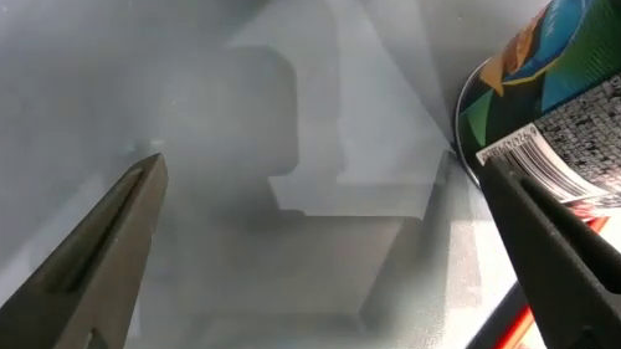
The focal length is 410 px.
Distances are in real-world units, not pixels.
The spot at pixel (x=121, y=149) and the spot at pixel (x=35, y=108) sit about 0.04 m from each other.
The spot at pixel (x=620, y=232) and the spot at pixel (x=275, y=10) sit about 0.15 m from each other.
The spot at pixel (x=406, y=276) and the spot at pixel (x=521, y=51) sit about 0.08 m from each other.
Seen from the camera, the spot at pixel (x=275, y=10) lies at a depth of 0.16 m.
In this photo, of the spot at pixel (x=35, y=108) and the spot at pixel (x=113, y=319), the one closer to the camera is the spot at pixel (x=113, y=319).
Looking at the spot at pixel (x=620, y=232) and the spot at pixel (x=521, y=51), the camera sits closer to the spot at pixel (x=521, y=51).
